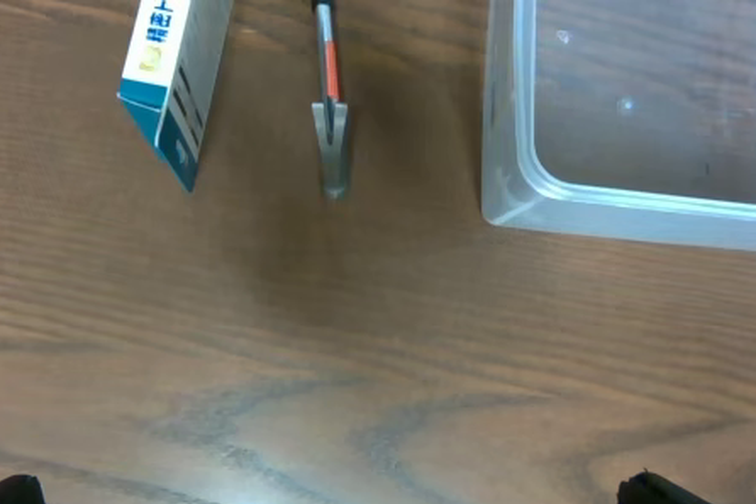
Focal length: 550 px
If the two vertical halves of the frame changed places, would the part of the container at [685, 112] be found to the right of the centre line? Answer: no
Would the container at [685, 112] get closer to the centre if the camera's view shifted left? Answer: no
